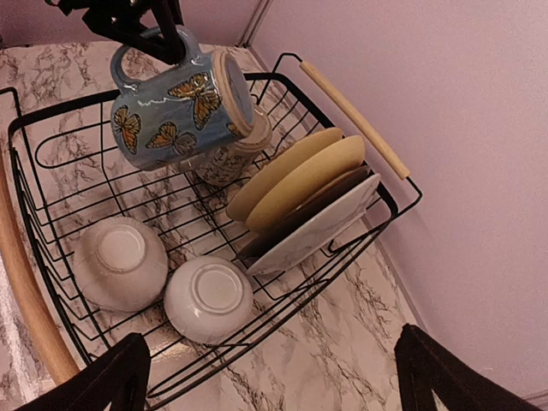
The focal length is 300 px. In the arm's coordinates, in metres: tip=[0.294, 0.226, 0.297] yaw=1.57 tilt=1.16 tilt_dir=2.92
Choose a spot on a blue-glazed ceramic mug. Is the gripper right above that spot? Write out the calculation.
Blue-glazed ceramic mug: at (185, 111)
Where the gripper would land: (162, 375)
Offset right in the image ≈ -0.048 m, ignoring height (the point only appears right of the landing spot because of the viewpoint)
Offset up in the image ≈ 0.173 m
Image right, in the arm's axes = (cos(yaw), sin(yaw)) = (cos(1.57), sin(1.57)) = (0.001, 1.000)
Image up, in the arm's axes = (-sin(yaw), cos(yaw)) = (-1.000, 0.001)
Move = offset right * image right + offset up * image up = -0.048 * (0.001, 1.000) + 0.173 * (-1.000, 0.001) = (-0.173, -0.048) m
Target = tip + move = (0.294, 0.226) + (-0.173, -0.048) = (0.121, 0.178) m
Distance to move = sqrt((-0.173)^2 + (-0.048)^2) = 0.180 m
Lined up (within 0.02 m)? 0.180 >= 0.02, so no
